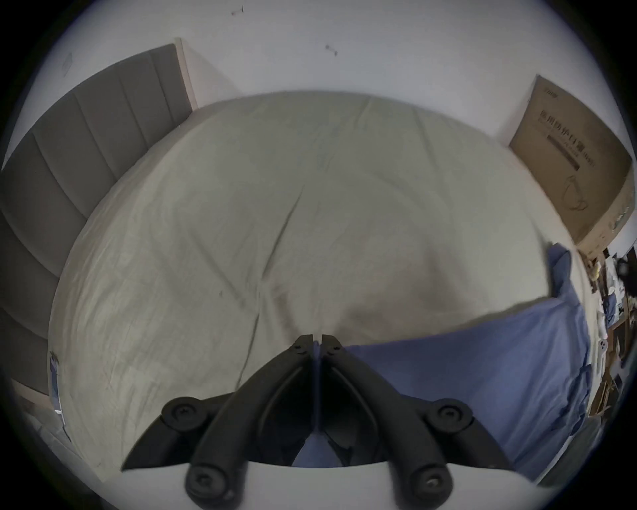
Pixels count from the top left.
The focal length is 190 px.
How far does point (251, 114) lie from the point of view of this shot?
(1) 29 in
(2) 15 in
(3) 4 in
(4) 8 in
(2)
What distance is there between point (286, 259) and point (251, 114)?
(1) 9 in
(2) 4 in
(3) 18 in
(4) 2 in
(3)
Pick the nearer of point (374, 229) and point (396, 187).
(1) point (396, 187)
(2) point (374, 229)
(2)
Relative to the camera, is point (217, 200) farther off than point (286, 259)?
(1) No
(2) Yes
(2)
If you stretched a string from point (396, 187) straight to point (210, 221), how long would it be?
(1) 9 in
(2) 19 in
(1)
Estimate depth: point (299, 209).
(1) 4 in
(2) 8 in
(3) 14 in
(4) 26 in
(2)
